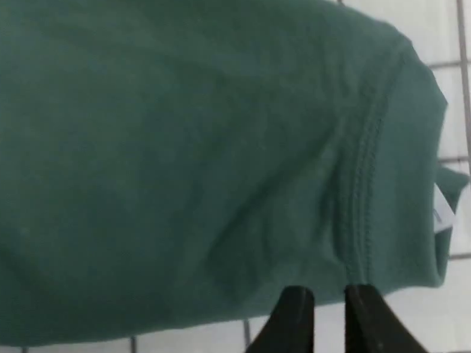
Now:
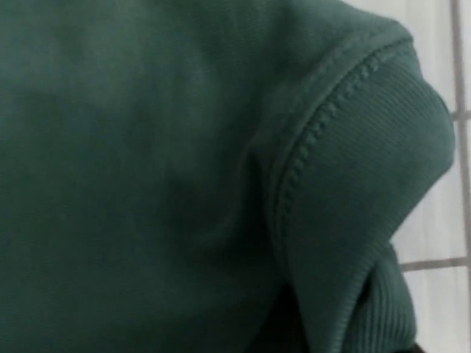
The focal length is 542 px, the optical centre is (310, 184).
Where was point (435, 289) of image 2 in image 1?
hidden
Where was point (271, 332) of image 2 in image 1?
on the gripper
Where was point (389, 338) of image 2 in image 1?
on the gripper
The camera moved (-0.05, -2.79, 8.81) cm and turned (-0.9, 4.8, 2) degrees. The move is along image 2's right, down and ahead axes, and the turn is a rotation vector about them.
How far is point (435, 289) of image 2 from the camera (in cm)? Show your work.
In image 1: hidden, so can't triangulate
Estimated depth ≈ 19.6 cm
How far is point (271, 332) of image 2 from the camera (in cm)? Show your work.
In image 1: it moves with the camera, so can't triangulate
Estimated depth ≈ 9.3 cm
